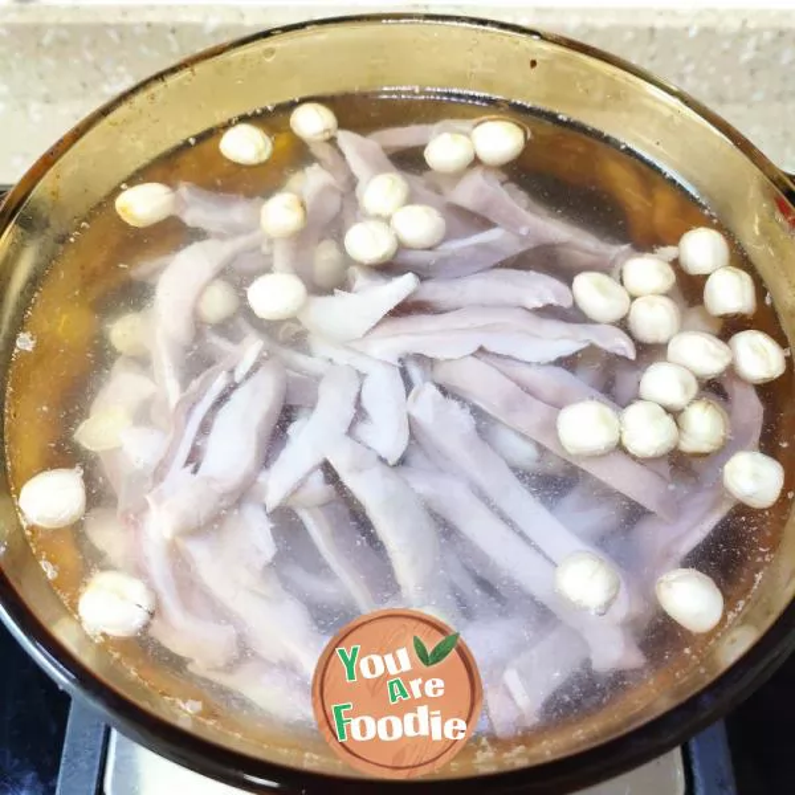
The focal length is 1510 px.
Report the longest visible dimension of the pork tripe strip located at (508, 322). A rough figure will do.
approximately 6 centimeters
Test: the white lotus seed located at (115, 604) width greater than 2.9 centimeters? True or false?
false
